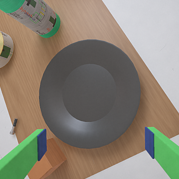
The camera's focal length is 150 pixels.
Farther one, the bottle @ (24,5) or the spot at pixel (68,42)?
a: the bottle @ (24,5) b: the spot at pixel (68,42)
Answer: b
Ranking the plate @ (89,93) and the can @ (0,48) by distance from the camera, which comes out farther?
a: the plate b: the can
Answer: b
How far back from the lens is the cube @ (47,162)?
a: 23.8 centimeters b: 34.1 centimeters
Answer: a
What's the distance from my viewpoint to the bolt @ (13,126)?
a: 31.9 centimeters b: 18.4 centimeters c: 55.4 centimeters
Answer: a
